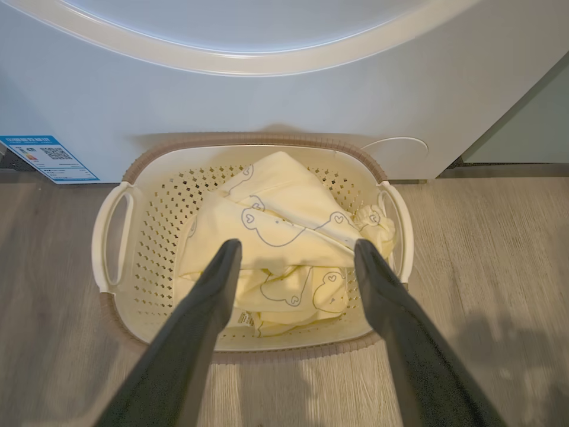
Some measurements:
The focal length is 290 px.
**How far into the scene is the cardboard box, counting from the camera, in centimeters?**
I can't spot any cardboard box.

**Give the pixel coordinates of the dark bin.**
I don't see the dark bin anywhere in the frame.

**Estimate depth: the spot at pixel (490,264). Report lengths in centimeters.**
Looks like 45.0 cm.

